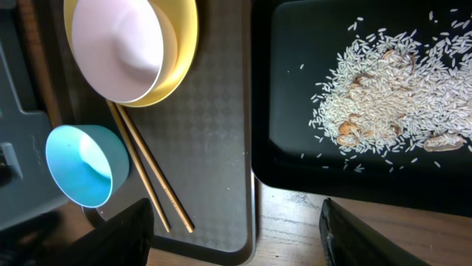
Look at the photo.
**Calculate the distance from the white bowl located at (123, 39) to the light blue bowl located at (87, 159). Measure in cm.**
20.3

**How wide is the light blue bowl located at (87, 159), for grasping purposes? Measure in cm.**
11.7

